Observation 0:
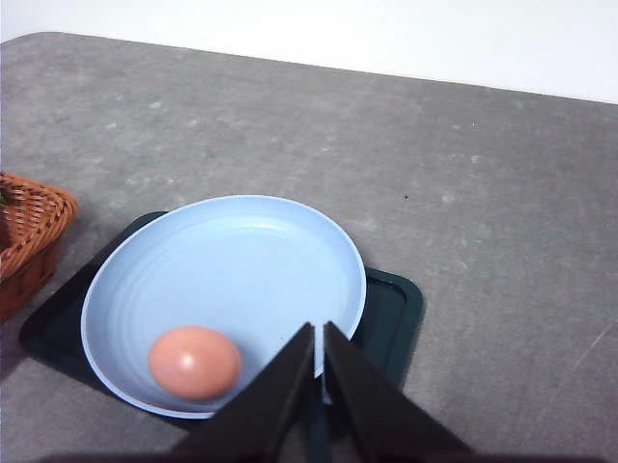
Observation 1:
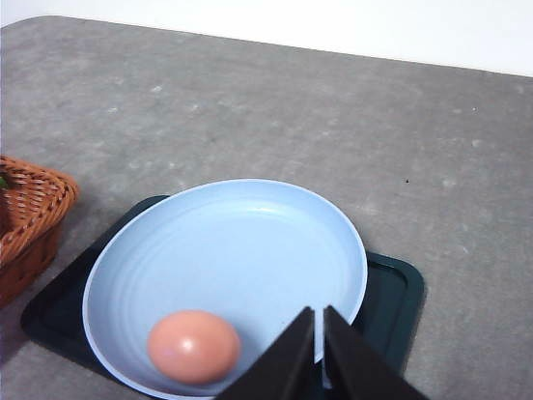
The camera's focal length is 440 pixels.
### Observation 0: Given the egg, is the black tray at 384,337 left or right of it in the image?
right

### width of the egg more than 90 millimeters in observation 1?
no

